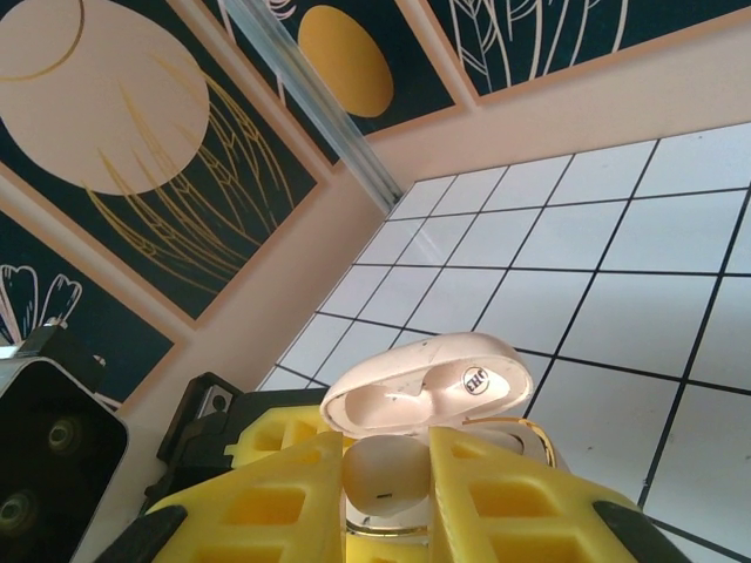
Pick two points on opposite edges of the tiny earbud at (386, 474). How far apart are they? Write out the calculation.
Physical span ≈ 1.5 cm
Edges: (386, 435), (386, 516)
Span in pixels = 516 - 435 = 81 px
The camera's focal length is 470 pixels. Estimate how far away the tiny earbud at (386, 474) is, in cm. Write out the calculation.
Distance from the camera = focal length × physical span / span in pixels = 470 × 1.5 / 81 = 8.7 cm
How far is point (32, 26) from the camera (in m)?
0.555
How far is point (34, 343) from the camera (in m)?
0.123
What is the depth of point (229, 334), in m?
0.716
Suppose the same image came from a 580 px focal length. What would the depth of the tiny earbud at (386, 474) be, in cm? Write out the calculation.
Distance from the camera = focal length × physical span / span in pixels = 580 × 1.5 / 81 = 10.7 cm
